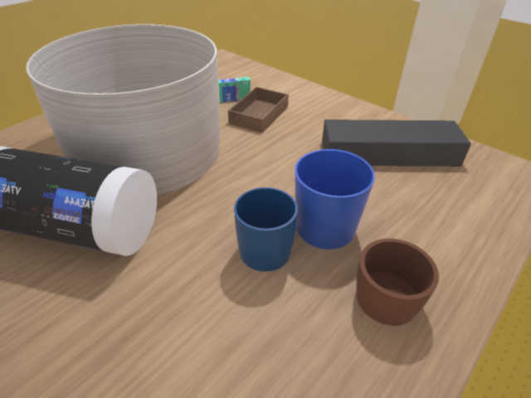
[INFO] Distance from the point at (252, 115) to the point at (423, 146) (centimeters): 21 centimetres
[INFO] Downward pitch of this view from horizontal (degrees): 41°
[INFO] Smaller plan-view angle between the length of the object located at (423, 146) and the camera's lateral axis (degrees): 0°
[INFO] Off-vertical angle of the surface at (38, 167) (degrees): 83°
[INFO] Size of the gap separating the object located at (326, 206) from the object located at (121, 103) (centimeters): 10 centimetres
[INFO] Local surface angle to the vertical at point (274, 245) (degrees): 2°
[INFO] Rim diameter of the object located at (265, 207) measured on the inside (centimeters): 4 centimetres
